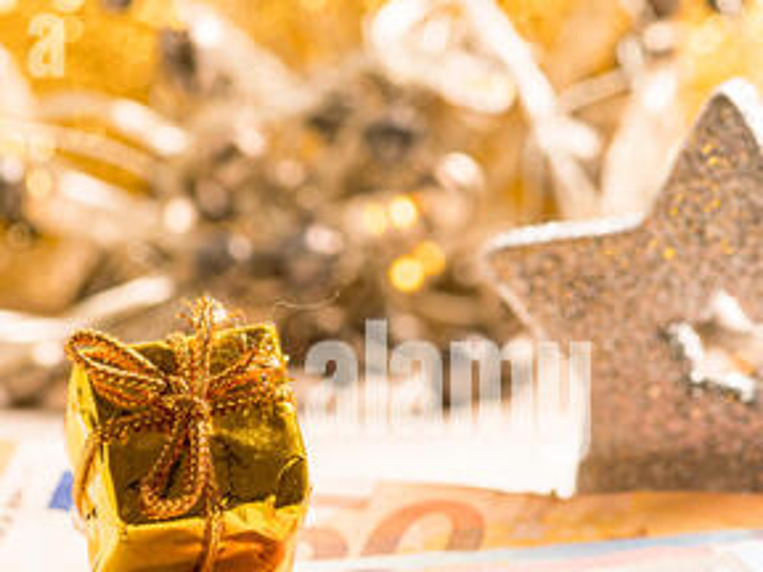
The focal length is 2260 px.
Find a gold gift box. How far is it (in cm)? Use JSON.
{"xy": [181, 538], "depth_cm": 25.2}
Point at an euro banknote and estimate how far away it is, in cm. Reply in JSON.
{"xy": [462, 523], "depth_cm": 29.5}
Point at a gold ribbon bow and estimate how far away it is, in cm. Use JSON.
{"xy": [176, 414], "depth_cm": 25.3}
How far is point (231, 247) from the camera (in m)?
0.324
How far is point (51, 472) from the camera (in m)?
0.311
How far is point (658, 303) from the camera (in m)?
0.292
